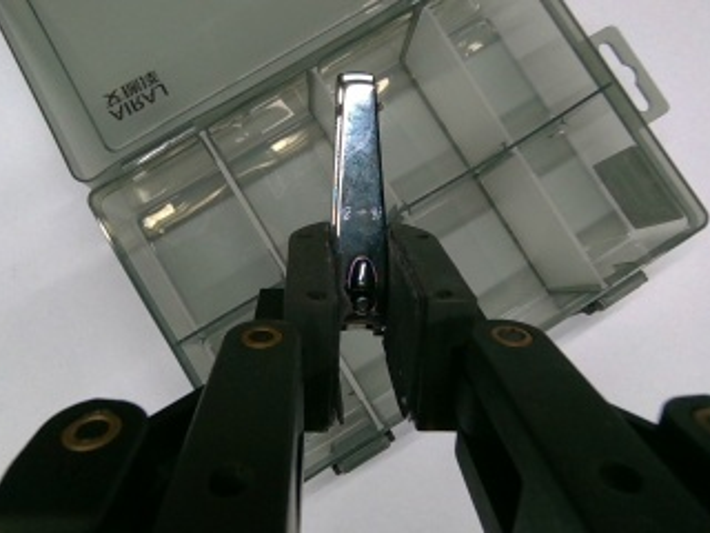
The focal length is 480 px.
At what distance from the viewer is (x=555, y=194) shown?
0.736 feet

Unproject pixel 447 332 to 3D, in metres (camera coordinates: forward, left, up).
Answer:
(0.072, -0.013, -0.010)

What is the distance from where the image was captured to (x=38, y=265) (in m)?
0.204

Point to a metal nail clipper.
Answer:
(358, 183)

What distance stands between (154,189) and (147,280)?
0.055 meters

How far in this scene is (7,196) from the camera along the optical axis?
0.673 feet

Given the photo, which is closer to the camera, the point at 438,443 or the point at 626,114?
the point at 626,114

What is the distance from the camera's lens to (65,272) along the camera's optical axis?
0.671 feet

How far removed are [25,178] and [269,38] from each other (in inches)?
4.92

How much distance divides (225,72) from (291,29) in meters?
0.033

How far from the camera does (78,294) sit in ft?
0.670

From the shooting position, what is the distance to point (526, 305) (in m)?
0.219

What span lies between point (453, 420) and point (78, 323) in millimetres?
188

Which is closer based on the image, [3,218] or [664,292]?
[3,218]

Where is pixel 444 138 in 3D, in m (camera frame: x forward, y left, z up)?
(0.221, -0.040, 0.058)

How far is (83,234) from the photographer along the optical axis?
0.207 meters

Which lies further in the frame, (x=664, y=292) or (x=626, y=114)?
(x=664, y=292)

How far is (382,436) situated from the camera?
17.3 cm
